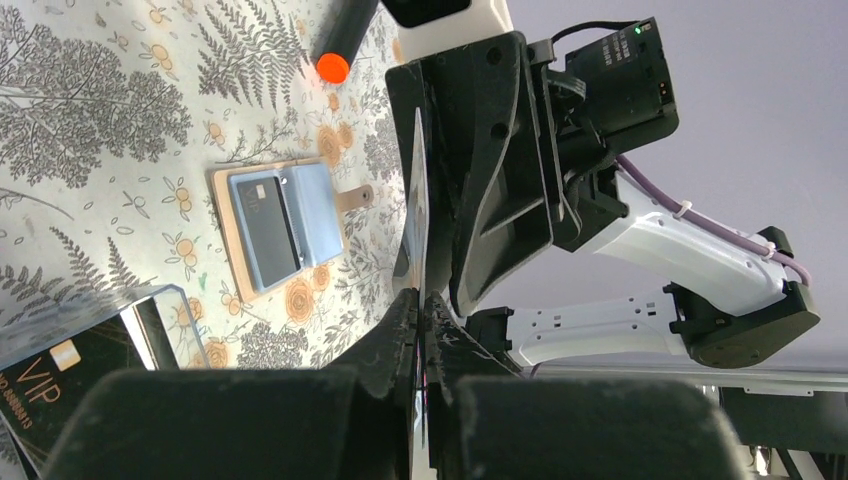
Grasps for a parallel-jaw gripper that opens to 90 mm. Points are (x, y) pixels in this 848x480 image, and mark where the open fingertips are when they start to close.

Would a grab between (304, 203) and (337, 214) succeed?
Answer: No

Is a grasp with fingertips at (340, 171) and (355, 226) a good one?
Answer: Yes

